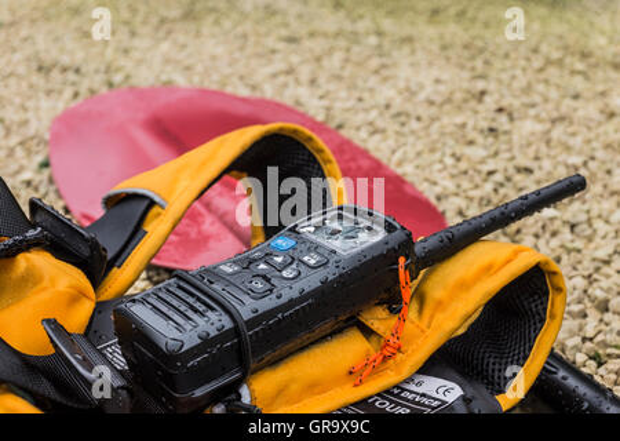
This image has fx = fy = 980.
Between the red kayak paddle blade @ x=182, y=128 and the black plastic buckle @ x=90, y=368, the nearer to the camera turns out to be the black plastic buckle.
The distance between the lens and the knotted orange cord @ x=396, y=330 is 45.2 centimetres.
